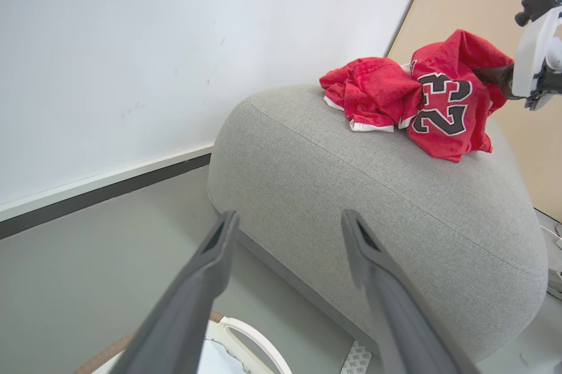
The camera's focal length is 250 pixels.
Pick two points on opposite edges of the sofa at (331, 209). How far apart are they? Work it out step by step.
Real size ≈ 54.8 cm
Opposite edges: (206, 183), (547, 255)
Apparent size = √((547 - 206)² + (255 - 183)²) = 349 px
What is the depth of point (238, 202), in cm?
46.4
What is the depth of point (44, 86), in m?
0.377
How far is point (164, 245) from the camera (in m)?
0.540
